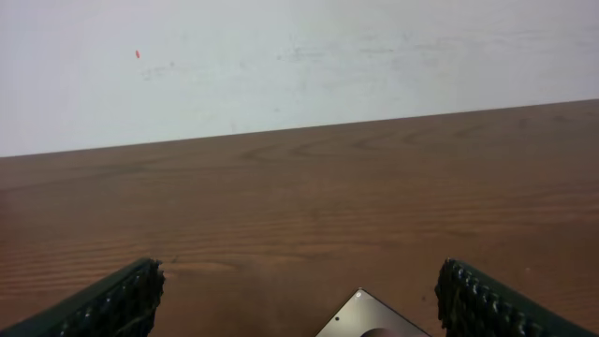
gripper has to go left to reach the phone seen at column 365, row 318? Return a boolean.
False
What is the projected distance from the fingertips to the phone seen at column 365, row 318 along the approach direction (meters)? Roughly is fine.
About 0.10 meters.
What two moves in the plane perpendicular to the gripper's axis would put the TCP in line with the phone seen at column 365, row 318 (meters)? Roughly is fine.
0.05 meters to the right, then 0.15 meters down.
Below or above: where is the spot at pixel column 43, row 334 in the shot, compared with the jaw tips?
Below.
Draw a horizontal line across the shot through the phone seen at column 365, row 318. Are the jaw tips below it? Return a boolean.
False.
